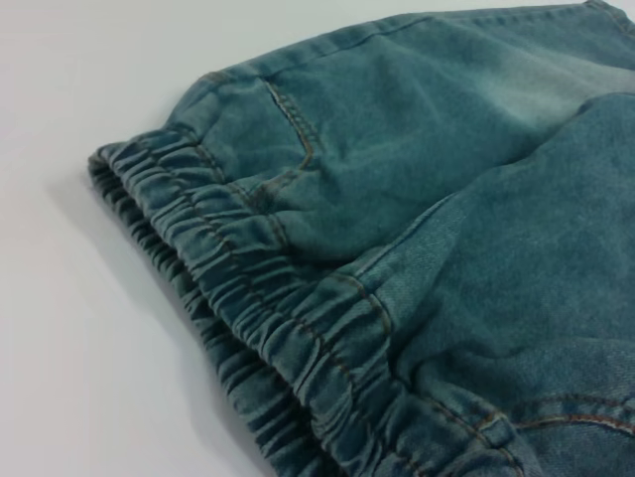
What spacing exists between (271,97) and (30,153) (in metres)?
0.133

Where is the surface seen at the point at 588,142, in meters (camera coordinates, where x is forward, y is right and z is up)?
(0.332, 0.151, 0.054)

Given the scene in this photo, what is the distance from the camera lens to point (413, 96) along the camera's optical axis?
0.377 metres

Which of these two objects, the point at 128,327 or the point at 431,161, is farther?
the point at 431,161

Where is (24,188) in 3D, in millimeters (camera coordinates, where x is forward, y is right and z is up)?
(275, -129, 24)

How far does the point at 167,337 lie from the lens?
0.265 m

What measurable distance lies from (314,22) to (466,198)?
0.181m

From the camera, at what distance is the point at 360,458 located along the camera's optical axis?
0.233 m

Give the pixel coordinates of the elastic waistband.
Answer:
(268, 319)

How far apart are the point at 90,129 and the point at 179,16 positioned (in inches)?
4.65

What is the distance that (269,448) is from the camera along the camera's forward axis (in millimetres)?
241

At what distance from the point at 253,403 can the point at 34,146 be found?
0.159 metres

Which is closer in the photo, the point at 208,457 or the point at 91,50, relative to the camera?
the point at 208,457

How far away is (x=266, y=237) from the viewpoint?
0.283 metres

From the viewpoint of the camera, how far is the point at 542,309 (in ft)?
0.935

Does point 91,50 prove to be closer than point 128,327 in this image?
No

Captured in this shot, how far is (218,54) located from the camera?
36.3 centimetres

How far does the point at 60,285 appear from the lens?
0.264 m
